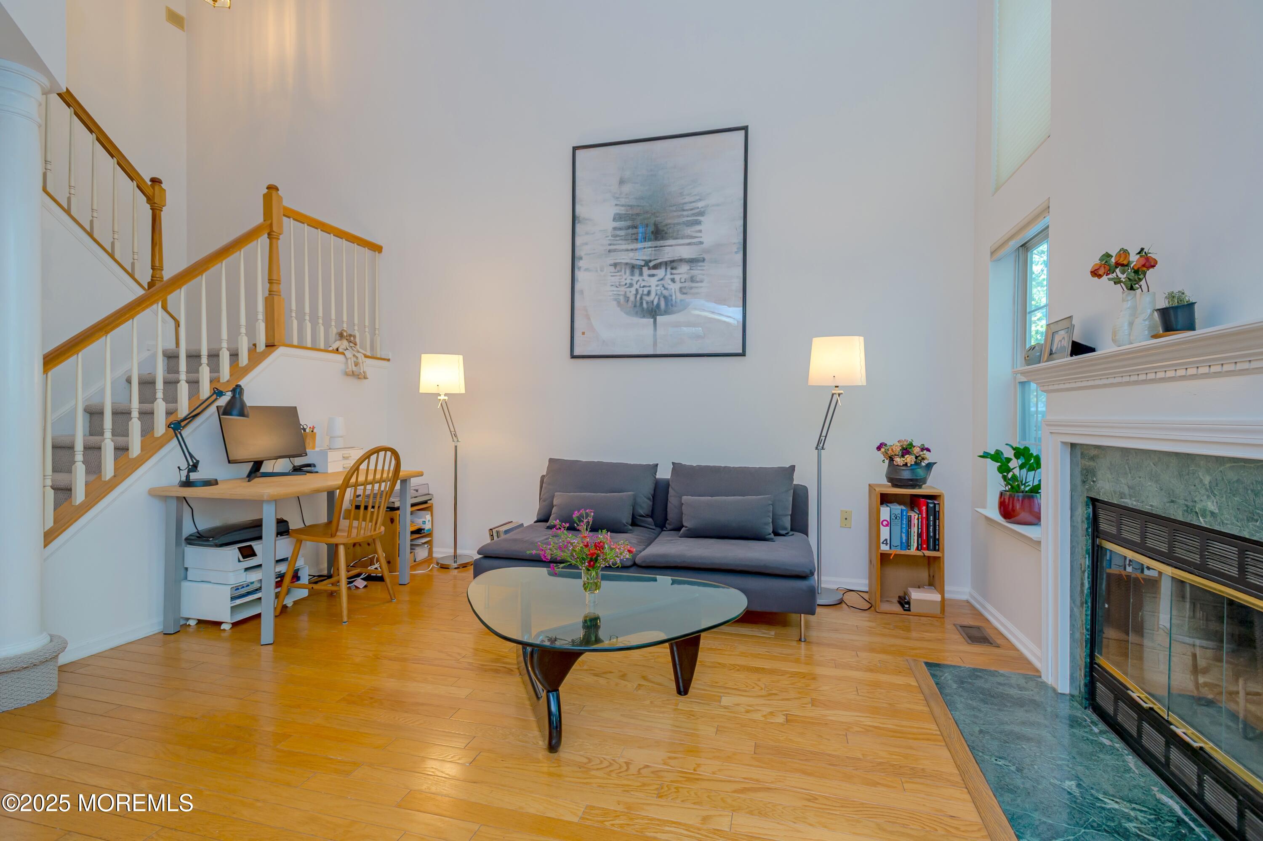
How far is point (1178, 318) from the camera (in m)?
1.617
